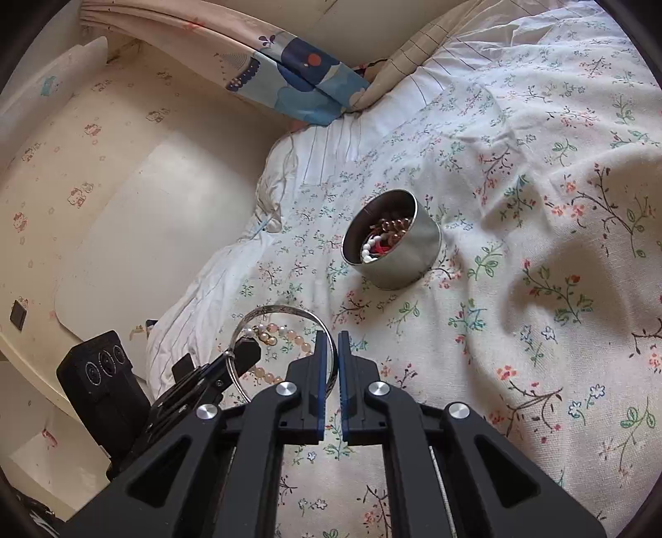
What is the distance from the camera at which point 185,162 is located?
858 mm

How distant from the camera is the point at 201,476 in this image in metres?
0.044

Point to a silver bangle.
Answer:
[286,311]

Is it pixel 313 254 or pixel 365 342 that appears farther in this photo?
pixel 313 254

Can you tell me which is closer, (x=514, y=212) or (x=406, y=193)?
(x=514, y=212)

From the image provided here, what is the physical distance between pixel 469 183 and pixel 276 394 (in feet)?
0.802

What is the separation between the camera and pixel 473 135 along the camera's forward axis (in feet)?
0.692

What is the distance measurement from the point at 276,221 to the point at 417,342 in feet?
2.129

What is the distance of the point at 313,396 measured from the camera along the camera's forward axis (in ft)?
0.273

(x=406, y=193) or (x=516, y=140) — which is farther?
(x=406, y=193)

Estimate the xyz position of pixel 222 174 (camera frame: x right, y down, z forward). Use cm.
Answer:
(-46.7, -44.1, 94.8)

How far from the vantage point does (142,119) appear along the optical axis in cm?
75.0

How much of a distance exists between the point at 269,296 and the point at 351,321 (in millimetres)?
270

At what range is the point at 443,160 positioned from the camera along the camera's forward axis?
0.250 meters

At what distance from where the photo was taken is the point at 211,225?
885 mm

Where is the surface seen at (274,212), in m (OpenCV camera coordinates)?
(-0.194, -0.215, 0.810)

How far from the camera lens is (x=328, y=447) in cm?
18.1

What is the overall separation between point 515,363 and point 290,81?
3.372ft
